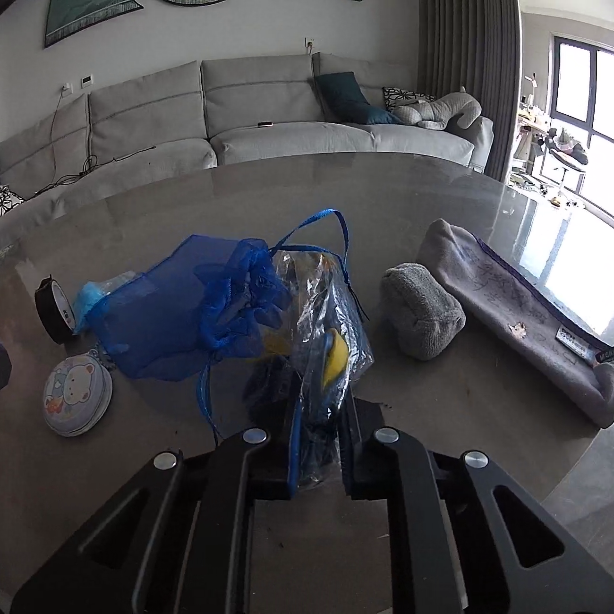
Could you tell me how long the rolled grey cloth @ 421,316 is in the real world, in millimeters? approximately 54 mm
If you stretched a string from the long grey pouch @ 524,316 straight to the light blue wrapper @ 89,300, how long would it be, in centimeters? approximately 33.3 cm
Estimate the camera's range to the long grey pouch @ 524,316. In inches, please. approximately 7.0 in
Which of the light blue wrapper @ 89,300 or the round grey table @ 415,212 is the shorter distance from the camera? the light blue wrapper
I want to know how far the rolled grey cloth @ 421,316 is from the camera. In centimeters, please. approximately 14.6 cm
